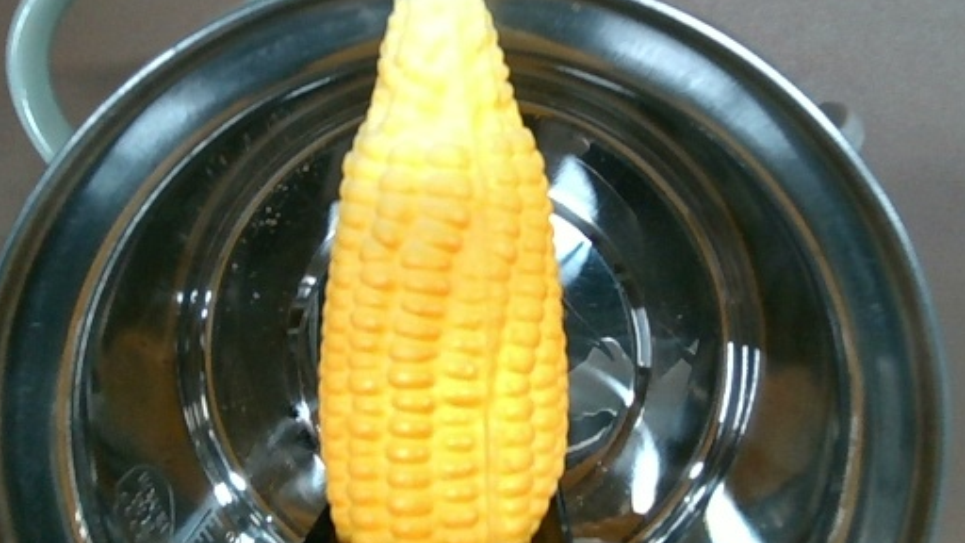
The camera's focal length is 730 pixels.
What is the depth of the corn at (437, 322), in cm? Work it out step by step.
Real size: about 3.9 cm
Edge pixels: (323, 322), (560, 322)
Size in pixels = 560 - 323 = 237 px
Depth = focal length * real size / size in pixels = 730 * 3.9 / 237 = 12.0 cm
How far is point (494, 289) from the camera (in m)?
0.11
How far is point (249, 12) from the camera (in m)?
0.14
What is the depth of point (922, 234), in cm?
30.2
